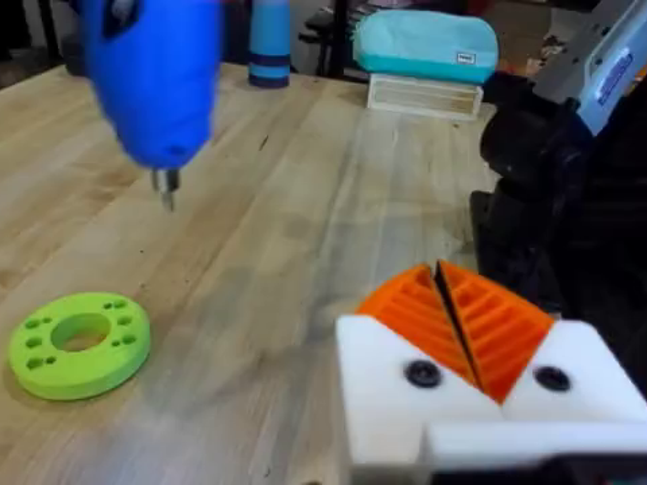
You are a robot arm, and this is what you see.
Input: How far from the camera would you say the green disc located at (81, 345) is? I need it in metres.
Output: 0.345
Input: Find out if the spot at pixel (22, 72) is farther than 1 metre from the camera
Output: yes
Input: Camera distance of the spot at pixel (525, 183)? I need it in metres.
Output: 0.425
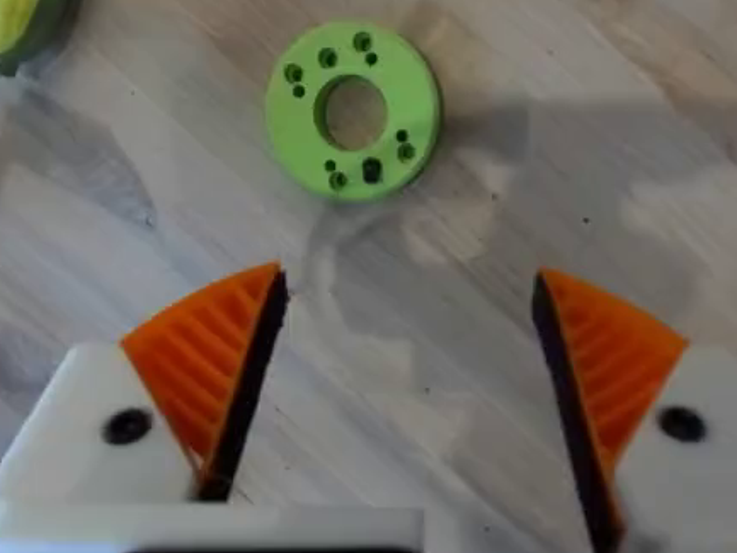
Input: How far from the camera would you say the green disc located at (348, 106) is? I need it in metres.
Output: 0.328
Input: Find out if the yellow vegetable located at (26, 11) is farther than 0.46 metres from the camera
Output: no
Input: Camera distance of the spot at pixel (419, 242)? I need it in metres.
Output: 0.342
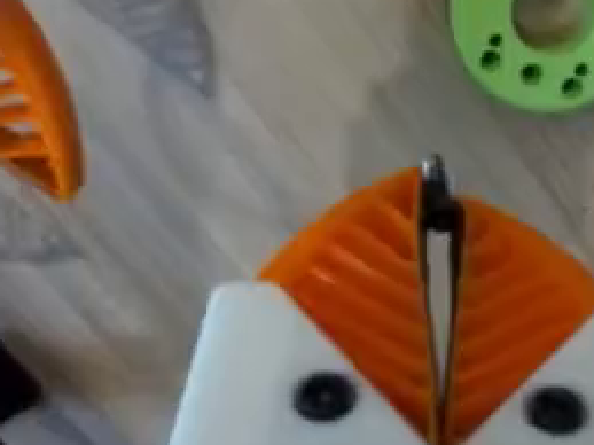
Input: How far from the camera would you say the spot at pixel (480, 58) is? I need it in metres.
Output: 0.359
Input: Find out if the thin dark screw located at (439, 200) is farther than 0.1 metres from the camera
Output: yes
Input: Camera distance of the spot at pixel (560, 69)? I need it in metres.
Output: 0.351
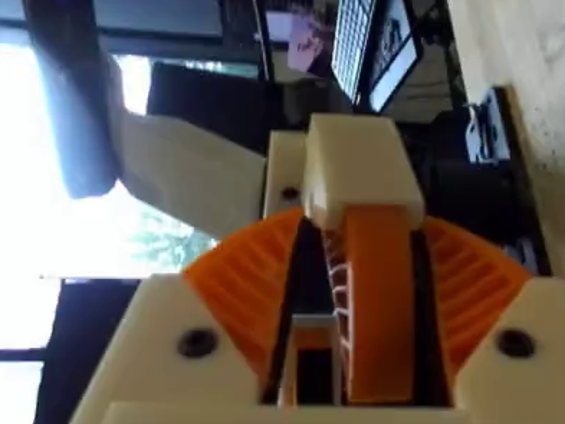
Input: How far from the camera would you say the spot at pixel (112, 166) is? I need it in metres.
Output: 0.307
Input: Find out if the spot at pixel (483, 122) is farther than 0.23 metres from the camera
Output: yes
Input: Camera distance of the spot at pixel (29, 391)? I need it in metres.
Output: 2.385
